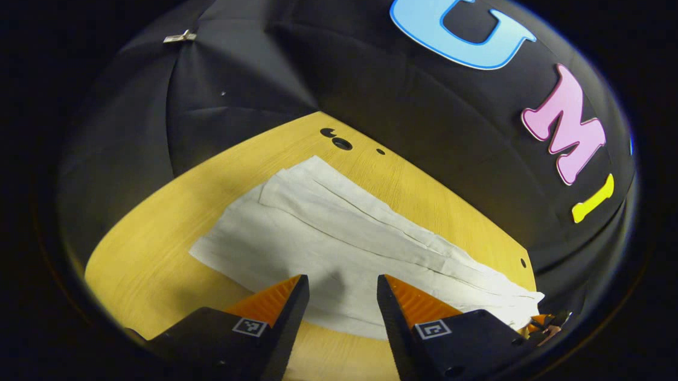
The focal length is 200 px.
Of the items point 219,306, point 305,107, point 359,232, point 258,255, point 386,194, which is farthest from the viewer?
point 305,107

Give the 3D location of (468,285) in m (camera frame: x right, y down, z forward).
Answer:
(0.230, 0.194, 0.248)

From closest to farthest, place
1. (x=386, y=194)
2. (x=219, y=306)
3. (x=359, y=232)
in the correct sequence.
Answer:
(x=219, y=306)
(x=359, y=232)
(x=386, y=194)

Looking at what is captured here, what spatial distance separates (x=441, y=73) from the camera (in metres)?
0.294

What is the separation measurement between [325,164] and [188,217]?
24.9 centimetres

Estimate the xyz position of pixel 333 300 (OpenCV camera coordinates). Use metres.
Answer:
(-0.007, 0.128, 0.169)

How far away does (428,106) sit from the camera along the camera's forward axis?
0.379 meters

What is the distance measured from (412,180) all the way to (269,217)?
375 mm

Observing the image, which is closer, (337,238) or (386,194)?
(337,238)

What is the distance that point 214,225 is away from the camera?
0.581ft

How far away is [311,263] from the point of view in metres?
0.195

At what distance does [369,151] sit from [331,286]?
0.387 meters

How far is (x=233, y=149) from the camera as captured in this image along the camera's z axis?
0.279 m

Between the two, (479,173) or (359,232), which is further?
(479,173)

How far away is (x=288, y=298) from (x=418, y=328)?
7.7 centimetres

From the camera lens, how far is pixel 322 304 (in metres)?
0.161

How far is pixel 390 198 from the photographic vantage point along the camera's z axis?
364 mm

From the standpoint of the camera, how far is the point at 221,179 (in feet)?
0.745

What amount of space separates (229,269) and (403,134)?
506 mm

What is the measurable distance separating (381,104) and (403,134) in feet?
0.370

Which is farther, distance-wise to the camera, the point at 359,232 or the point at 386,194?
the point at 386,194

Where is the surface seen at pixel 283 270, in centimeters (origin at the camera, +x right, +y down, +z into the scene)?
(-5.7, 9.2, 17.5)

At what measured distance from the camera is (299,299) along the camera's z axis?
0.102 metres
